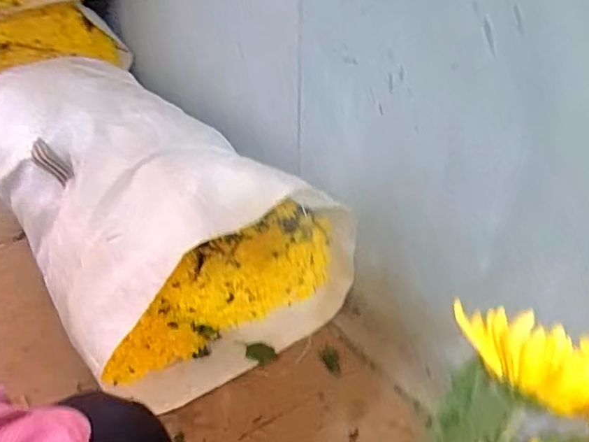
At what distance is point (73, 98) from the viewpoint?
1.176 m

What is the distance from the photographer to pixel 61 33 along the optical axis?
4.865 ft

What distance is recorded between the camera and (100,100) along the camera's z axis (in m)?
1.175

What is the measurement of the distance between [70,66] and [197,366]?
80.4 cm

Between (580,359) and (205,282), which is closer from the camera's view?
(580,359)

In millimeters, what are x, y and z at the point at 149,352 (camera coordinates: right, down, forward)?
(-241, 217, 910)

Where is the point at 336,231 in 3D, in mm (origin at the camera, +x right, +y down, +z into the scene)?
(77, 19, 1024)

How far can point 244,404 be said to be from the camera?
2.968 feet

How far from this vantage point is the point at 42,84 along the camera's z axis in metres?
1.194

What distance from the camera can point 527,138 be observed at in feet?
2.387

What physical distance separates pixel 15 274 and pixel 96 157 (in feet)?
1.366

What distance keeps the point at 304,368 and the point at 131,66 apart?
40.20 inches

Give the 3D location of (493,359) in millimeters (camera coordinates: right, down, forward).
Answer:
(91, 63, 259)

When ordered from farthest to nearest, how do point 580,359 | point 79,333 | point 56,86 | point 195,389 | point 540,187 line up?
point 56,86, point 195,389, point 79,333, point 540,187, point 580,359

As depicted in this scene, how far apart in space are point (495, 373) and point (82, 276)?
29.56 inches

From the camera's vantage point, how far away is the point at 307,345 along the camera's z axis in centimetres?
99.9

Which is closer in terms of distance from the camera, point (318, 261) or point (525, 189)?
point (525, 189)

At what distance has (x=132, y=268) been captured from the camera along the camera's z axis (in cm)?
78.7

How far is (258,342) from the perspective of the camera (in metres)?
0.988

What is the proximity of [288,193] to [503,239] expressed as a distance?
0.328 meters

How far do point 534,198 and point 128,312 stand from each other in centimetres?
57.9

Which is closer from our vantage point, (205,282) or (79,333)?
(79,333)

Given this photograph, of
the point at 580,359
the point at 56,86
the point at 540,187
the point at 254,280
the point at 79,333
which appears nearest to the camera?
the point at 580,359
